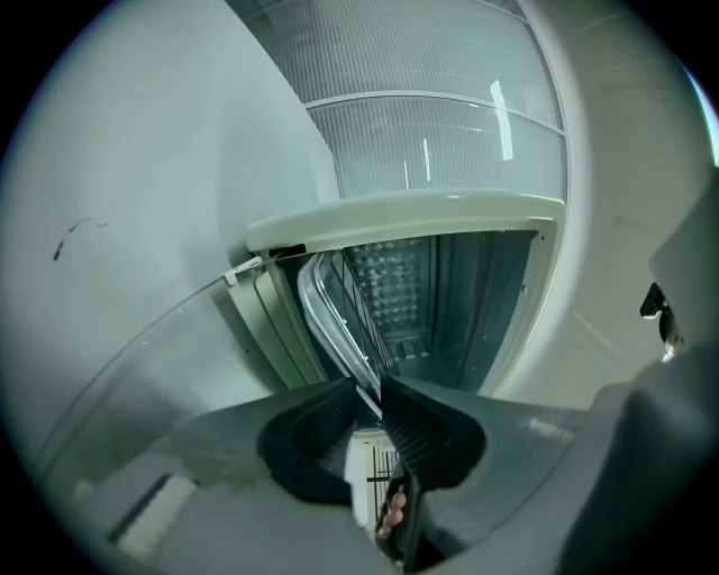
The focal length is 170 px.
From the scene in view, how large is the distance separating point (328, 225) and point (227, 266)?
0.267ft

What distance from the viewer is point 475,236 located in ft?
0.612

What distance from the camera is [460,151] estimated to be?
0.657 meters

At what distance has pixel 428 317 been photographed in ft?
1.277

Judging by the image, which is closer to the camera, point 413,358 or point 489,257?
point 489,257

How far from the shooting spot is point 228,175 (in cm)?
9.9

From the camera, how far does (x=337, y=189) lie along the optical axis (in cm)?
71.6

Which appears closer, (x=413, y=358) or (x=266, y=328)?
(x=266, y=328)

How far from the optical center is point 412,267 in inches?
13.98

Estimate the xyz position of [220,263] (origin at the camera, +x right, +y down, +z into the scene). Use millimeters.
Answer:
(-99, -18, 96)

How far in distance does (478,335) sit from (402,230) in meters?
0.207

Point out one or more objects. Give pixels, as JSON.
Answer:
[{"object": "metal baking tray", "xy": [327, 316]}, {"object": "wire rack", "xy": [357, 320]}]

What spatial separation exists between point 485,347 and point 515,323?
0.066 metres

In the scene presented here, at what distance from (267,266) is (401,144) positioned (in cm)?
91.8

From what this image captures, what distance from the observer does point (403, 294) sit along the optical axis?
1.265ft

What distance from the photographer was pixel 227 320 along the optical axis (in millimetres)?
95

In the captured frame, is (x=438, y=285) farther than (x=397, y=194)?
Yes

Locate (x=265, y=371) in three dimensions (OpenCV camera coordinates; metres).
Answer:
(-0.082, 0.068, 0.122)
